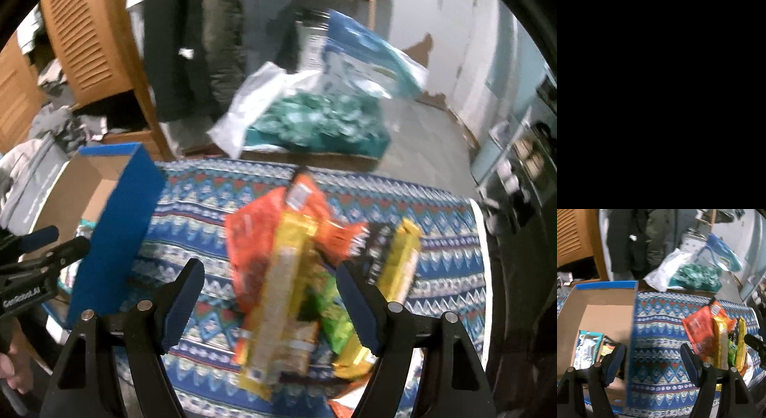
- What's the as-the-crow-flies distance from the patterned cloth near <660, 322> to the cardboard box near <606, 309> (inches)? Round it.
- 8 inches
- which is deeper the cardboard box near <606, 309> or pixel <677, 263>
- pixel <677, 263>
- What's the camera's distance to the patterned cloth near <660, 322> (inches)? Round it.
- 12 inches
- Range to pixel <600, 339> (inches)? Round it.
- 10 inches
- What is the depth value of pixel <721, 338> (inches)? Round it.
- 9 inches
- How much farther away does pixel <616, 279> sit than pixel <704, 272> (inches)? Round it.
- 6 inches
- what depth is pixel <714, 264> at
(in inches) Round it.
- 16 inches
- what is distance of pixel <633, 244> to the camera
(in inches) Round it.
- 16 inches
